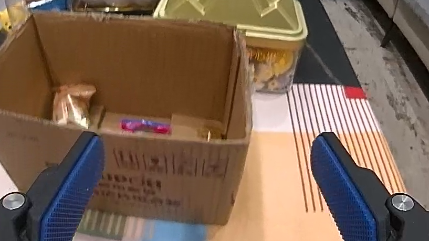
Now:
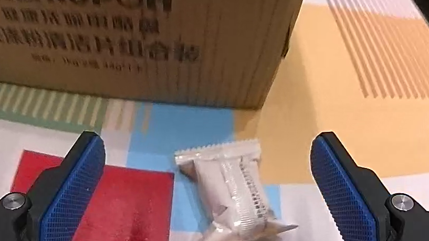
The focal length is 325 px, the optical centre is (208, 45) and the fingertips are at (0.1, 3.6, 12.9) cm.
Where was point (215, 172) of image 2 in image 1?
out of view
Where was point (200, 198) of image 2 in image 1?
out of view
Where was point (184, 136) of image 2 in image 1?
out of view
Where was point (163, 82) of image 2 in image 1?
[160, 211]
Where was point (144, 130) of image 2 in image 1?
[149, 238]
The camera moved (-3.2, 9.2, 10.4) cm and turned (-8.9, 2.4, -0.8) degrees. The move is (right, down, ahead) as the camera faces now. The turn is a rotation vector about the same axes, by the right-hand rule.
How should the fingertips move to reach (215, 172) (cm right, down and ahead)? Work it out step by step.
Match in image 1: out of view, so can't triangulate
Estimated depth ≈ 15.4 cm
Right of the camera ≈ 0.4 cm
Down from the camera ≈ 6.4 cm
From the fingertips = (right, down, depth) - fingertips = (0.4, 6.4, 15.4) - (0.1, 3.6, 12.9) = (0.3, 2.8, 2.5) cm
Between the fingers? no
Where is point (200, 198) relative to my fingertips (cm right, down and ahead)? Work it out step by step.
Match in image 1: out of view, so can't triangulate
Estimated depth ≈ 15.9 cm
Right of the camera ≈ -0.4 cm
Down from the camera ≈ 8.1 cm
From the fingertips = (right, down, depth) - fingertips = (-0.4, 8.1, 15.9) - (0.1, 3.6, 12.9) = (-0.5, 4.5, 3.0) cm
Between the fingers? no
